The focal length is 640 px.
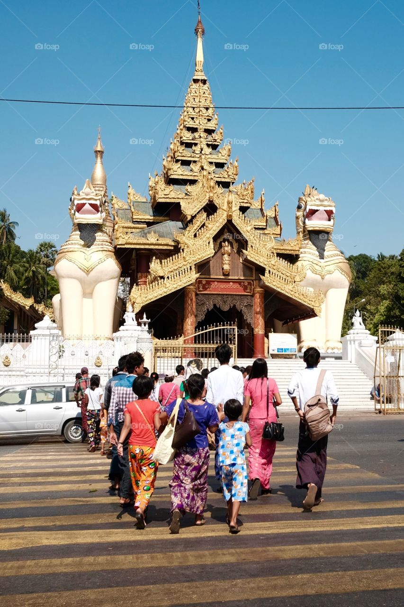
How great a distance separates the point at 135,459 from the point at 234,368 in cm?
363

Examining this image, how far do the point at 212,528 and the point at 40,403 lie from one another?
7.87 meters

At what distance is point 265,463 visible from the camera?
23.8 feet

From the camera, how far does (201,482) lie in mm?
5941

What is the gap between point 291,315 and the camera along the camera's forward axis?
101 ft

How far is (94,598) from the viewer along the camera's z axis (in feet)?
13.2

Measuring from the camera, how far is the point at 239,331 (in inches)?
1207

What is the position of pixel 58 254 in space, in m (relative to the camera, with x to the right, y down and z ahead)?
(-6.55, -2.22, 29.44)

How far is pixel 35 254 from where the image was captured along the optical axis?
60969mm

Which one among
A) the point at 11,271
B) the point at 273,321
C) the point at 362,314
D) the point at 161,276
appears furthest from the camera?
the point at 362,314

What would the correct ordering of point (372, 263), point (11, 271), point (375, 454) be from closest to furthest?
point (375, 454) < point (11, 271) < point (372, 263)

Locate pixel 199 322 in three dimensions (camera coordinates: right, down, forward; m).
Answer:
(-0.12, 0.91, 31.25)

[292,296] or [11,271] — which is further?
[11,271]

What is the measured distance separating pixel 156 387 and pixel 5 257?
44212 millimetres

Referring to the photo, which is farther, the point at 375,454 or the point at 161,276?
the point at 161,276

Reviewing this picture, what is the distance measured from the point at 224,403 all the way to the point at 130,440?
55.7 inches

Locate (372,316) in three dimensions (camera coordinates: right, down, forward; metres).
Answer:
(14.06, 1.07, 53.00)

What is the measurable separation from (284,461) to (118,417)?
3508 millimetres

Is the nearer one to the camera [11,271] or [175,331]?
[175,331]

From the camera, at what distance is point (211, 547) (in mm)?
5145

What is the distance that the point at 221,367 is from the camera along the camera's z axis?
7.42 m

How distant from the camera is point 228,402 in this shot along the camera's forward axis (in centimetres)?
613

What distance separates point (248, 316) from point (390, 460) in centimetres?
1794
